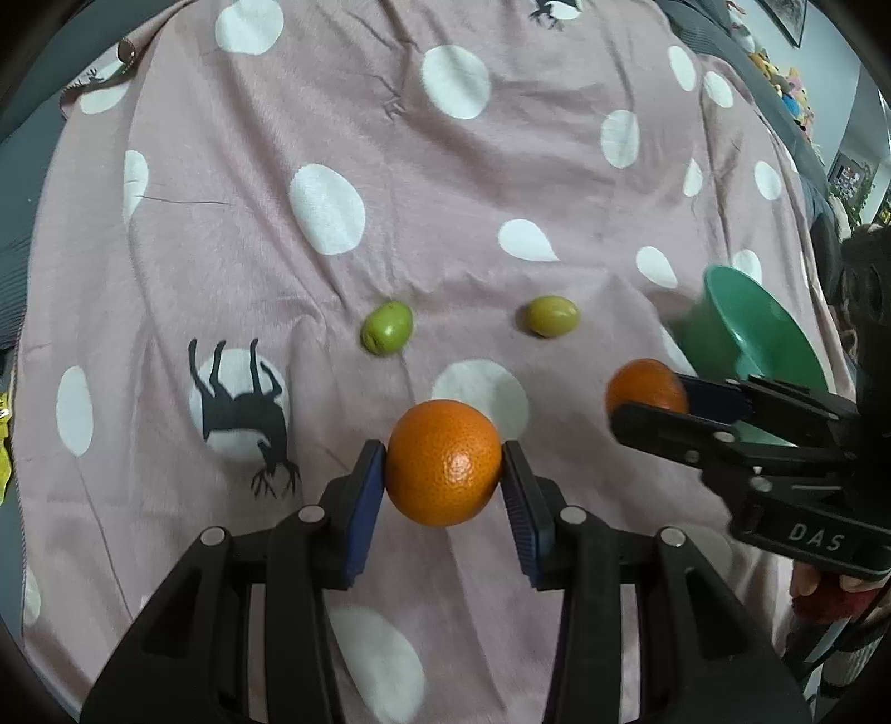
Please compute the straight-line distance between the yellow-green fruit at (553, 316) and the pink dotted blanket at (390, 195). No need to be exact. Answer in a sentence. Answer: A string stretched from the yellow-green fruit at (553, 316) to the pink dotted blanket would measure 16 centimetres.
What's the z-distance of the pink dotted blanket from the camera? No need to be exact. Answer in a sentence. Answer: The distance between the lens and the pink dotted blanket is 25 centimetres.
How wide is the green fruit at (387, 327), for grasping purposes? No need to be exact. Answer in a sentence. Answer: The breadth of the green fruit at (387, 327) is about 4 centimetres.
